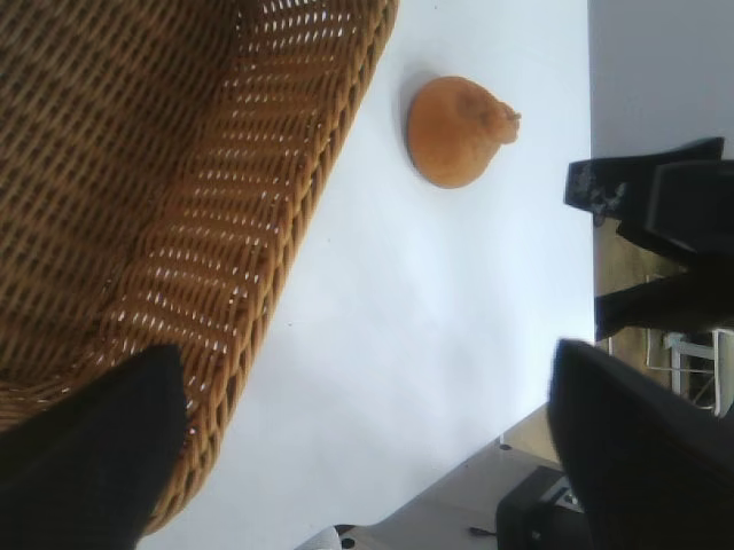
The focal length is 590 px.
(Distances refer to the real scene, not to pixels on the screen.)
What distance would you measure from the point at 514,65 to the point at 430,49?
0.119 metres

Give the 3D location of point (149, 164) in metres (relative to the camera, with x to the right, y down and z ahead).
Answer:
(-0.110, -0.047, 0.291)

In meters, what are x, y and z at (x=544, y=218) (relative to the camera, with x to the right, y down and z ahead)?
(0.172, -0.042, 0.603)

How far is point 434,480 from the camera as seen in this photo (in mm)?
507

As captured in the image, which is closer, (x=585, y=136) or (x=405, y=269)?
(x=405, y=269)

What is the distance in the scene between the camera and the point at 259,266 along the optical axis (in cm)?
23.8

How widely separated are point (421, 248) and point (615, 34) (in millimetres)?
378

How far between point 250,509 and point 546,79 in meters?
0.463

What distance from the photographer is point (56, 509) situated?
0.077 metres

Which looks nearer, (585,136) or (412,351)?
(412,351)

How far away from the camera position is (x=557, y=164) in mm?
613

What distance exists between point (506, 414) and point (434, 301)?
17.2 cm

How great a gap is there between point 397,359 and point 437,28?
25.8 cm

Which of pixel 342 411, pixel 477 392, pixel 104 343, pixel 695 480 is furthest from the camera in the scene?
pixel 477 392

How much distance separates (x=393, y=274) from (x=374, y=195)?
6.3cm

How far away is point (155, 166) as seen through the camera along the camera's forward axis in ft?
0.961

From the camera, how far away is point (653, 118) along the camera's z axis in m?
0.696

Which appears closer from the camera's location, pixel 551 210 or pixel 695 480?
pixel 695 480

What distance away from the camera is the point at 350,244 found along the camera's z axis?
41.3 centimetres

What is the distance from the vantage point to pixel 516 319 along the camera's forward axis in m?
0.582

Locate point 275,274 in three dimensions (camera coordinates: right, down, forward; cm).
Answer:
(-3.9, 0.6, 23.7)

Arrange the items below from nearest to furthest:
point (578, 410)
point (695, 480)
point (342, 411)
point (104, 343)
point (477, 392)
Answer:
point (695, 480) < point (578, 410) < point (104, 343) < point (342, 411) < point (477, 392)

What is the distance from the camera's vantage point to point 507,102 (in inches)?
21.14
